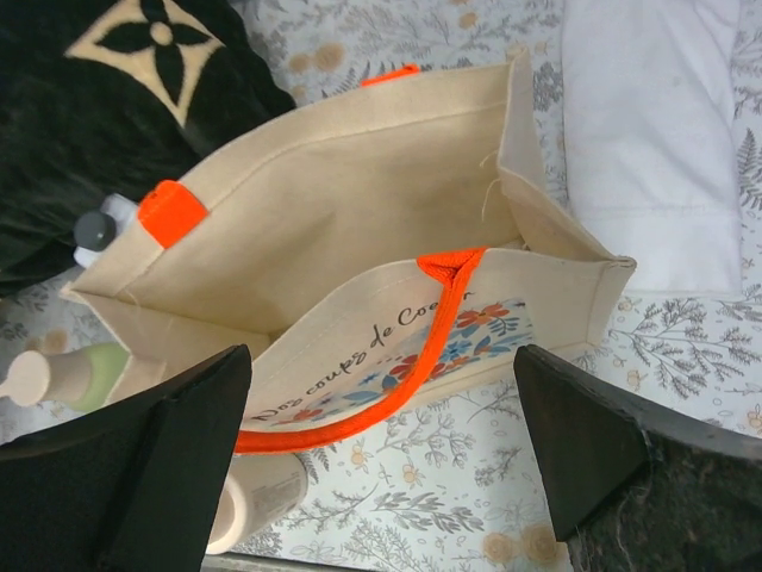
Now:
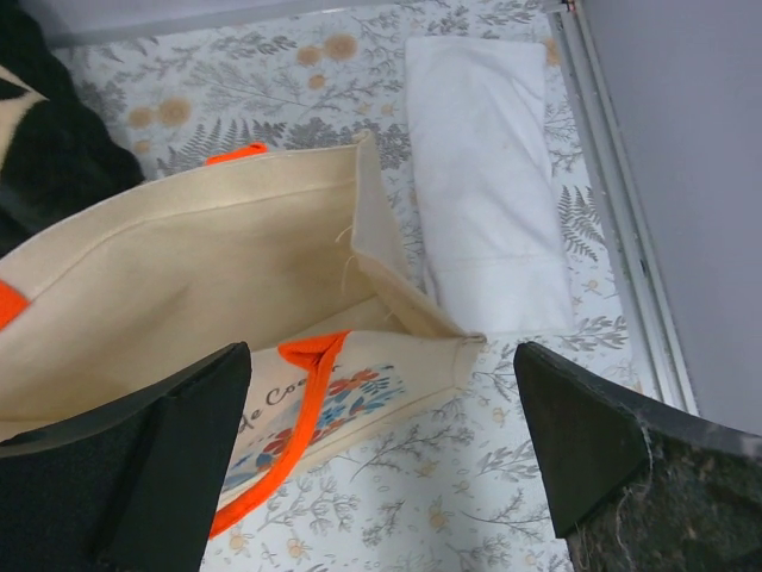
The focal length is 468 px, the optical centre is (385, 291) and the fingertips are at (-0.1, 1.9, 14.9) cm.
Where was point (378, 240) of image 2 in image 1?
[524, 165]
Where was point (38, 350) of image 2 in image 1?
[212, 257]
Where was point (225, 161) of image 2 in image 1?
[378, 83]
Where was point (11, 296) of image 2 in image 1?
[194, 205]
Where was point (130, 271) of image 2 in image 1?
[286, 192]
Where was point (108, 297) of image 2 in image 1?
[267, 215]
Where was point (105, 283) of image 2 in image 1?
[265, 201]
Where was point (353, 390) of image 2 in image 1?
[480, 326]
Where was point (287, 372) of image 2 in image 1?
[421, 289]
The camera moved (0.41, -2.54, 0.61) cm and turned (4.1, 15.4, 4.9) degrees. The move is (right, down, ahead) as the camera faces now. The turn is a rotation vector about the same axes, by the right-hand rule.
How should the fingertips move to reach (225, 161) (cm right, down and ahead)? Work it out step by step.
Match in image 1: (378, 83)
Lens distortion: small
Without the rotation = (378, 83) rotated by (-4.1, -15.4, -4.9) degrees = (234, 120)
Parallax in y = 120 - 161 = -41 px
Pixels from centre = 120 - 291 = -171 px
Depth = (focal length · move down - pixels from centre · move ahead) / parallax = (468 · (-2.54) - (-171) · 0.61) / (-41) = (-1188.72 - (-104.31)) / (-41) = -1084.41 / (-41) = 26.4 cm
Right of the camera = (x - centre x) · depth / focal length = (225 - 385) · 26.4 / 468 = -9.0 cm
Down from the camera = (y - centre y) · depth / focal length = (161 - 291) · 26.4 / 468 = -7.3 cm
Offset = (right, down, depth) - fingertips = (-9.0, -7.3, 26.4) - (-0.1, 1.9, 14.9) = (-8.9, -9.2, 11.5) cm
Between the fingers? no
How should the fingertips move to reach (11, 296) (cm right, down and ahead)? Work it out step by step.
Match in image 1: (194, 205)
Lens distortion: small
Without the rotation = (194, 205) rotated by (-4.1, -15.4, -4.9) degrees = (21, 253)
Parallax in y = 253 - 296 = -43 px
Pixels from centre = 253 - 291 = -38 px
Depth = (focal length · move down - pixels from centre · move ahead) / parallax = (468 · (-2.54) - (-38) · 0.61) / (-43) = (-1188.72 - (-23.18)) / (-43) = -1165.54 / (-43) = 27.1 cm
Right of the camera ≈ -22.0 cm
Down from the camera ≈ 0.3 cm
Offset = (right, down, depth) - fingertips = (-22.0, 0.3, 27.1) - (-0.1, 1.9, 14.9) = (-21.9, -1.6, 12.2) cm
Between the fingers? no
